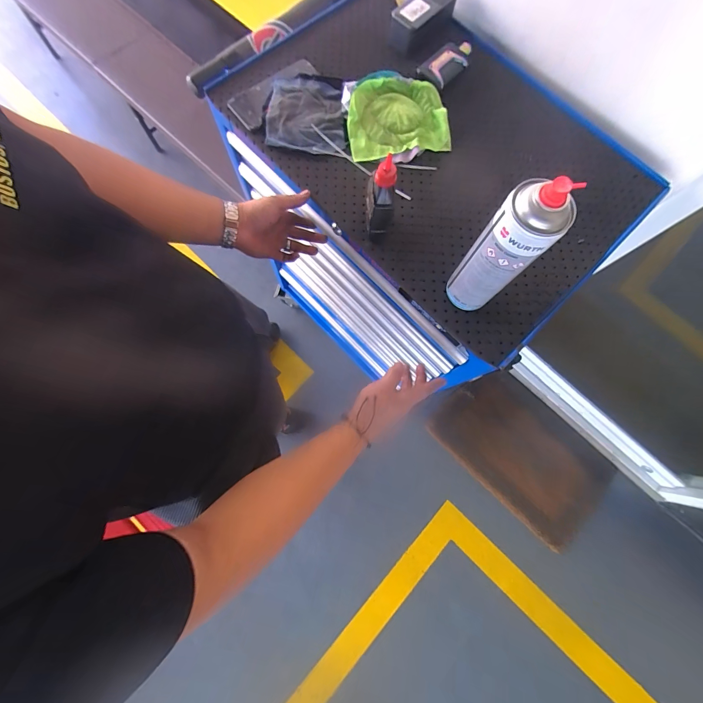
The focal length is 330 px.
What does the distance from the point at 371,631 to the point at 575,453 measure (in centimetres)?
107.0

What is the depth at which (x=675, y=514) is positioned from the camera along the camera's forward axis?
1290mm

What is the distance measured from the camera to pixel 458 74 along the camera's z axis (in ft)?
1.946

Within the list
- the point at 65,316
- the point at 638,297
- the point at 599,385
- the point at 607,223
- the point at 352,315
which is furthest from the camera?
the point at 599,385

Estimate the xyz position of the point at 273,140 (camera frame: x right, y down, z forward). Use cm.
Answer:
(-13.3, -36.0, 56.0)

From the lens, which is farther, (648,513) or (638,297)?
(638,297)

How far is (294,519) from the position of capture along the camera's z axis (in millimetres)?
385

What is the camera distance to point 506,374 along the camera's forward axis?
4.676 feet

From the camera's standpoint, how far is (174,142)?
126.9 cm

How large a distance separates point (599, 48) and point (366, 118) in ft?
1.422

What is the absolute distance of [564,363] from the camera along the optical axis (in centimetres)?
190.6

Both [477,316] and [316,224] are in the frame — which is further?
[316,224]

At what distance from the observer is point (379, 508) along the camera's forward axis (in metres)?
1.328

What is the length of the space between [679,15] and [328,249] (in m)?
0.630

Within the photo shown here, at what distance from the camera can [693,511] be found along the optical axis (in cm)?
121.4

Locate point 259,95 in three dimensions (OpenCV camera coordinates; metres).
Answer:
(-0.161, -0.451, 0.578)

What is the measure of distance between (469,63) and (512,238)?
0.496 meters

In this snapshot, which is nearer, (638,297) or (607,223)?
(607,223)

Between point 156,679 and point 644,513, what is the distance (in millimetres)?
1990

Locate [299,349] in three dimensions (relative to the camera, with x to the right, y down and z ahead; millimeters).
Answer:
(-236, -7, 1506)

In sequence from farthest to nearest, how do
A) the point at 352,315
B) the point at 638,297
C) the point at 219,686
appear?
1. the point at 638,297
2. the point at 219,686
3. the point at 352,315

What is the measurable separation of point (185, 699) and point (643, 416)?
2359 mm

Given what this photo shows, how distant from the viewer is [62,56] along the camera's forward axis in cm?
186.4
